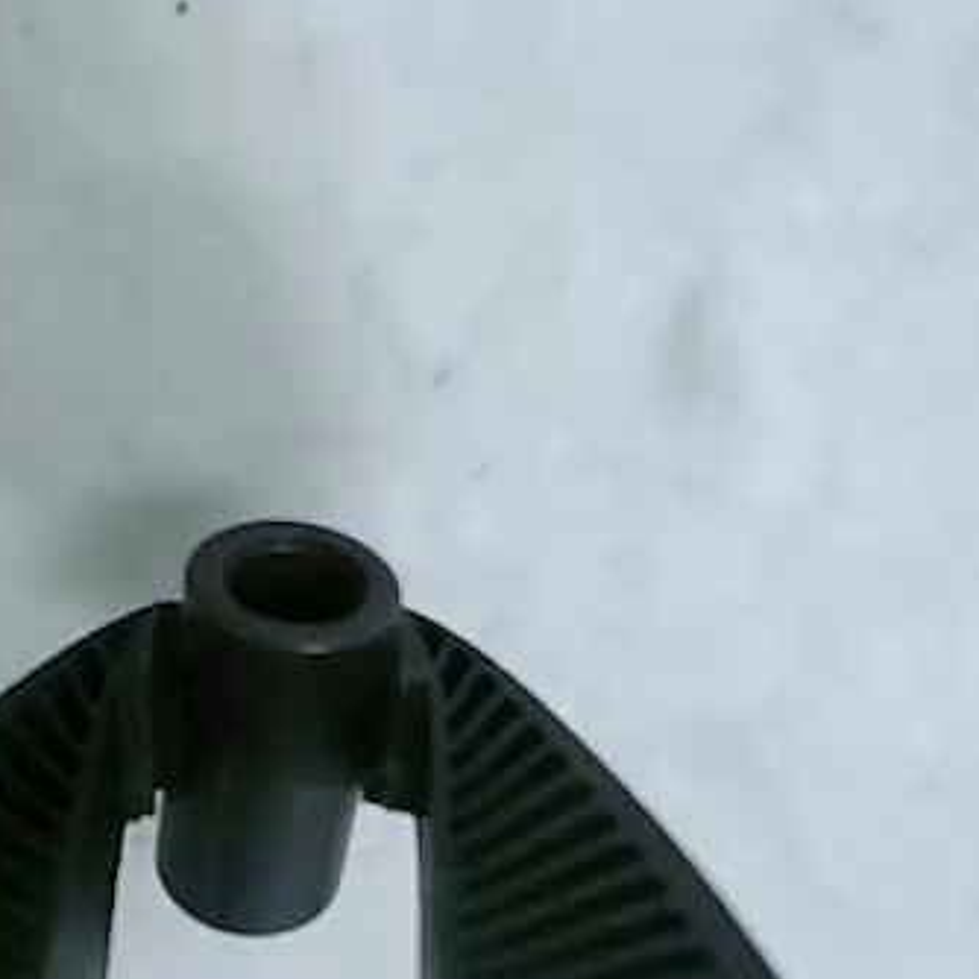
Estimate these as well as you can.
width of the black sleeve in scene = 1.0 inches
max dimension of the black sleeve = 1.6 inches
